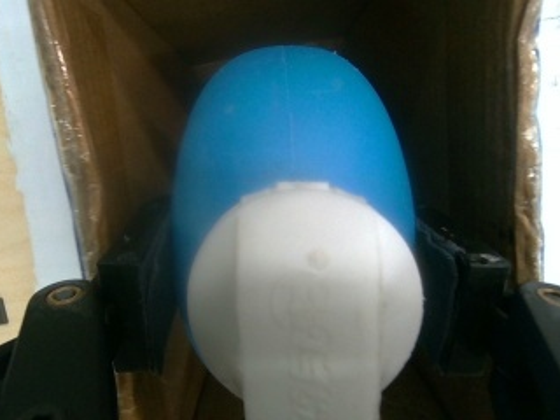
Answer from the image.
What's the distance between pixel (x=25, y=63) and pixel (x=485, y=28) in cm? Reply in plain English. From pixel (x=25, y=63) to pixel (x=485, y=28) it is 25.7 centimetres.
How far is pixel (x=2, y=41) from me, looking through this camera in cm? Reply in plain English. Pixel (x=2, y=41) sits 22.6 centimetres from the camera.
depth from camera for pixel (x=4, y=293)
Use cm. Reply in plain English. Pixel (x=4, y=293) has a depth from the camera of 25.7 centimetres.
